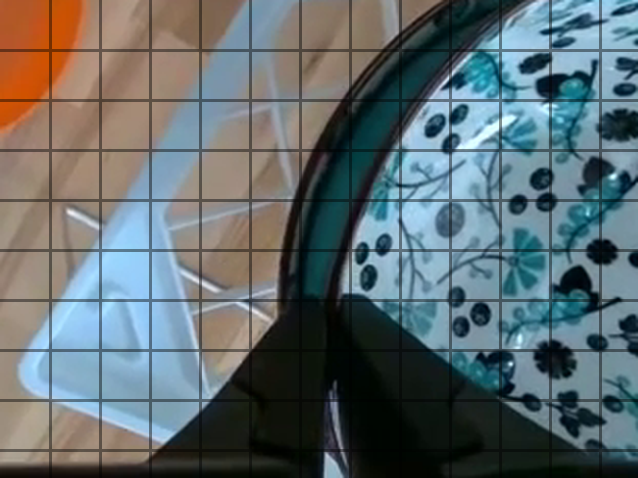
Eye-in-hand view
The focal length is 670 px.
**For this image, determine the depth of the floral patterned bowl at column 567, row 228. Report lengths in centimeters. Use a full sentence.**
From the viewpoint of this photo, the floral patterned bowl at column 567, row 228 is 17.6 centimeters away.

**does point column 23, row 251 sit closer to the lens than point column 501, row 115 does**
No.

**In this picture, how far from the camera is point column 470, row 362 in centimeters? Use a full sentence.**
The distance between the lens and point column 470, row 362 is 17.7 centimeters.

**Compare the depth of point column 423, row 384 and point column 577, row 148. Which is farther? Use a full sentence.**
Looking at point column 423, row 384 and point column 577, row 148, the one further back is point column 577, row 148.

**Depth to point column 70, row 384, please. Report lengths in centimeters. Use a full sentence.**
Relative to the camera, point column 70, row 384 sits at a depth of 17.0 centimeters.

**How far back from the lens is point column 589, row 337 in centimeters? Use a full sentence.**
Along the camera's viewing axis, point column 589, row 337 is 17.7 centimeters out.

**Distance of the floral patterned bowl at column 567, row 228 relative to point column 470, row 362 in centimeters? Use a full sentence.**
In the real scene, point column 470, row 362 and the floral patterned bowl at column 567, row 228 are separated by 4.2 centimeters, point to point.

